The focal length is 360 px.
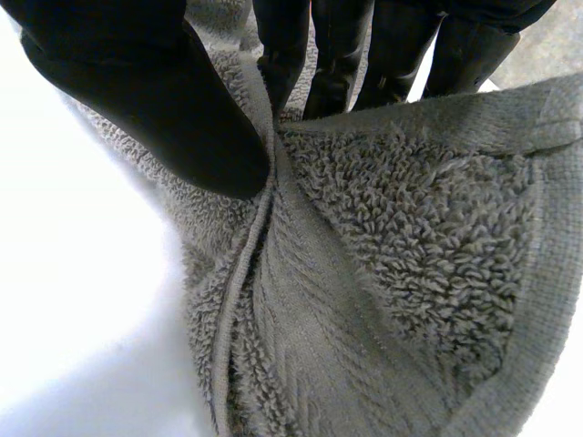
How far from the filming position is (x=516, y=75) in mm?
579
